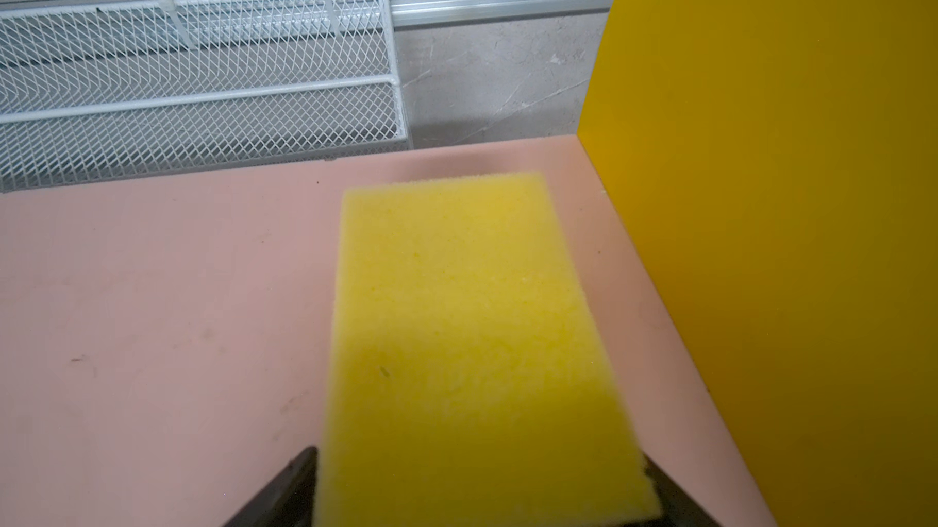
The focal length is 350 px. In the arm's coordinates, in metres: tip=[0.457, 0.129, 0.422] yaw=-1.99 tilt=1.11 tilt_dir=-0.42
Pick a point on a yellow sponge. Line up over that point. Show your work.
Yellow sponge: at (470, 357)
Where the gripper would land: (468, 466)
Gap right in the image ≈ 0.000 m
Gap up in the image ≈ 0.019 m
Image right, in the arm's axes = (cos(yaw), sin(yaw)) = (cos(-1.99), sin(-1.99)) = (-0.407, -0.913)
Image up, in the arm's axes = (-sin(yaw), cos(yaw)) = (0.913, -0.407)
Move = gap right × image right + gap up × image up = 0.000 × (-0.407, -0.913) + 0.019 × (0.913, -0.407) = (0.017, -0.008) m
Target = tip + move = (0.457, 0.129) + (0.017, -0.008) = (0.474, 0.121) m
Distance to move = √(0.017² + (-0.008)²) = 0.019 m
Lined up before the move (within 0.02 m)? 0.019 < 0.02, so yes
